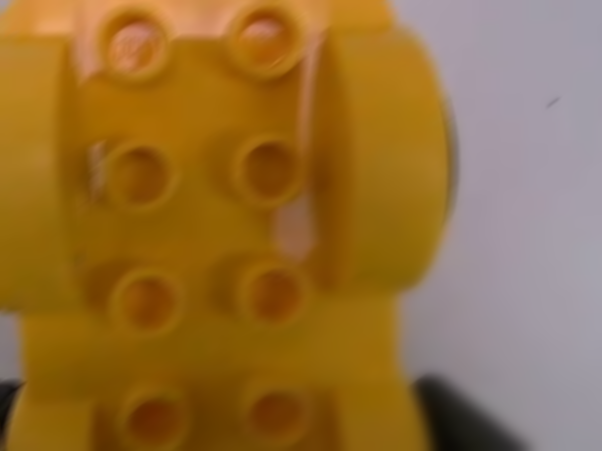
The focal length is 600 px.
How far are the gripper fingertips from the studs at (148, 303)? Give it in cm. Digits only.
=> 3.1
